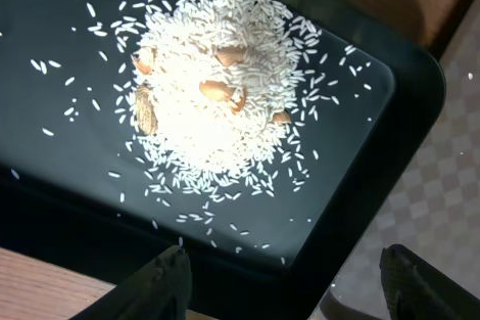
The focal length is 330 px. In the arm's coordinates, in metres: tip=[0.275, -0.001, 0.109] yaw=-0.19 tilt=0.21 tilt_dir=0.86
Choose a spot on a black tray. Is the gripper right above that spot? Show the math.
Black tray: at (46, 216)
Where the gripper would land: (262, 150)
Gap right in the picture ≈ -0.129 m
Gap up in the picture ≈ -0.035 m
Picture right, in the arm's axes = (cos(yaw), sin(yaw)) = (cos(-0.19), sin(-0.19)) = (0.982, -0.189)
Picture up, in the arm's axes = (-sin(yaw), cos(yaw)) = (0.189, 0.982)
Move = gap right × picture right + gap up × picture up = -0.129 × (0.982, -0.189) + (-0.035) × (0.189, 0.982) = (-0.133, -0.010) m
Target = tip + move = (0.275, -0.001) + (-0.133, -0.010) = (0.142, -0.011) m
Length of the move = √((-0.133)² + (-0.010)²) = 0.133 m
Lined up (within 0.02 m)? 0.133 ≥ 0.02, so no
